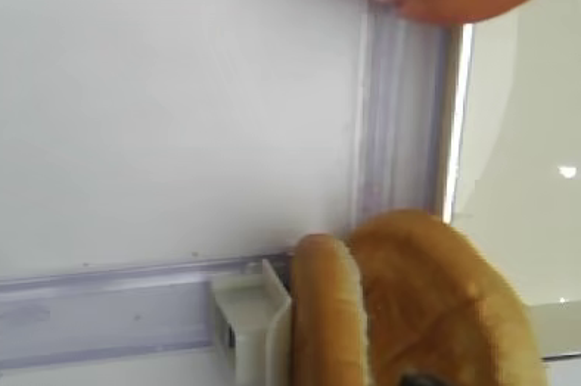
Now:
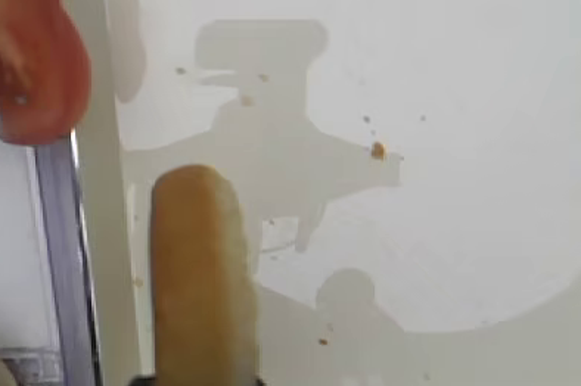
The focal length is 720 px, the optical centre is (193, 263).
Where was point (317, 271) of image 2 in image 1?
out of view
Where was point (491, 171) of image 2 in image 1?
out of view
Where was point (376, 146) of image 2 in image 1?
out of view
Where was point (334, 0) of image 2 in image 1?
out of view
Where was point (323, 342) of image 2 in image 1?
out of view
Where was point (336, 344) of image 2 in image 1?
out of view
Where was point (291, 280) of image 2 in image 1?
out of view
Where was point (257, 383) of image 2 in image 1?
on the gripper
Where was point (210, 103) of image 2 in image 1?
out of view
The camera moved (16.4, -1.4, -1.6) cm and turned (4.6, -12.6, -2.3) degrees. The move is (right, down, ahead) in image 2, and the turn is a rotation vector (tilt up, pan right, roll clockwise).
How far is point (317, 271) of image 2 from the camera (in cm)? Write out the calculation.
In image 1: out of view, so can't triangulate
Depth by eye ≈ 24.3 cm
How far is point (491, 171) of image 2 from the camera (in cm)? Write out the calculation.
In image 1: out of view, so can't triangulate
Depth by eye ≈ 22.8 cm
